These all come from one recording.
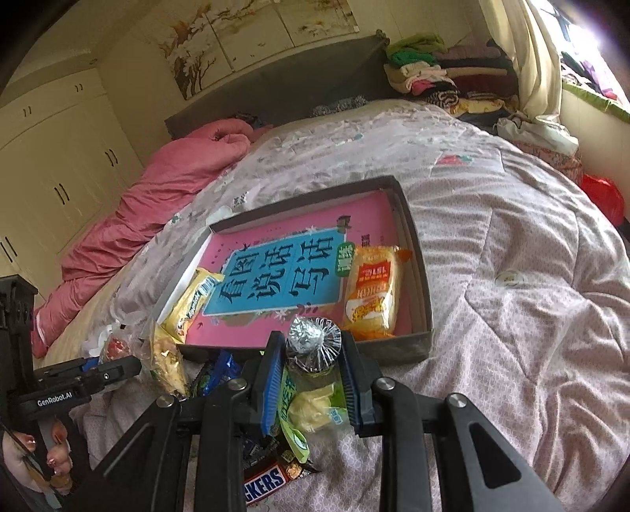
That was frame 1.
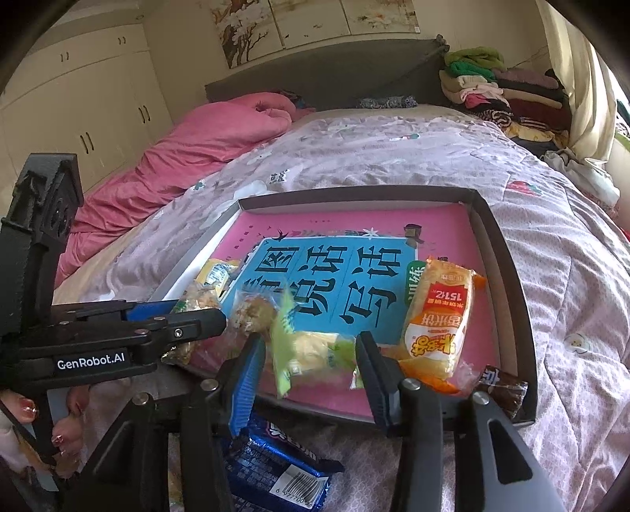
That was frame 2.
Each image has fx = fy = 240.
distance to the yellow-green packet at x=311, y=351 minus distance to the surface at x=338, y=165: -30.7 cm
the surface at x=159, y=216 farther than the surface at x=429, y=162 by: 8.5 cm
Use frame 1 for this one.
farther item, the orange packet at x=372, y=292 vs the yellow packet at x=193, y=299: the yellow packet
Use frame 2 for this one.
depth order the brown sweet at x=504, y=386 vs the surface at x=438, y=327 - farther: the surface at x=438, y=327
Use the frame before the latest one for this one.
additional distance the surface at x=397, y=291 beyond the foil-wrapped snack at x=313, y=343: 6.6 cm
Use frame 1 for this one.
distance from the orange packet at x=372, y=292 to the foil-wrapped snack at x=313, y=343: 7.8 cm
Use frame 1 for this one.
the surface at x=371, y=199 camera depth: 29.1 cm
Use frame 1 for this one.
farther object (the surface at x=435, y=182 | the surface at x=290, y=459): the surface at x=435, y=182
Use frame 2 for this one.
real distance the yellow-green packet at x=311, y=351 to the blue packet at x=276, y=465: 6.5 cm
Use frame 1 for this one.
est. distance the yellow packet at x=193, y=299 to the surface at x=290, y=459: 20.3 cm
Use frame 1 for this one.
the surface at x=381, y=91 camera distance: 143.3 cm
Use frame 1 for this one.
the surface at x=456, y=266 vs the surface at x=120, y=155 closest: the surface at x=456, y=266
